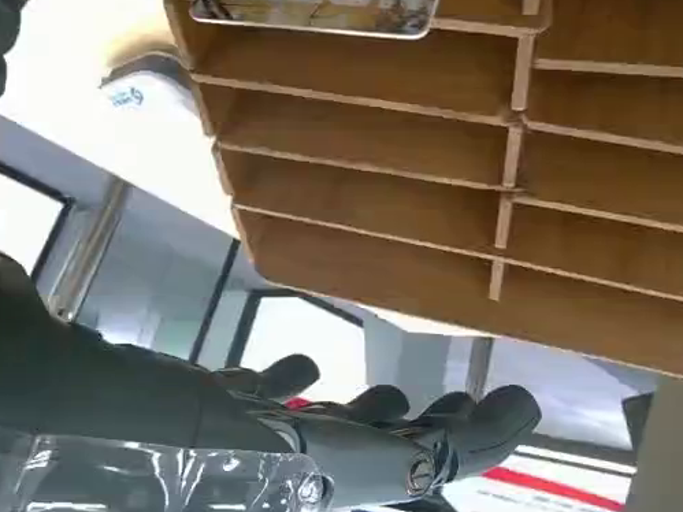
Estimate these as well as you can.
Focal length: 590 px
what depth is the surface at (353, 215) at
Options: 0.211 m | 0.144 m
0.211 m

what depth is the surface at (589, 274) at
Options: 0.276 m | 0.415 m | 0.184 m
0.184 m

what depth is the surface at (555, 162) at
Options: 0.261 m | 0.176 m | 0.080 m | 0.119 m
0.176 m

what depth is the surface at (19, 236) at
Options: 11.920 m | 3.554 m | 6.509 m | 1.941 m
3.554 m

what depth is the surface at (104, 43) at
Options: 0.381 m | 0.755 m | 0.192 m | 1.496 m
0.381 m

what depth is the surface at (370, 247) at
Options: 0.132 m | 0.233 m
0.233 m

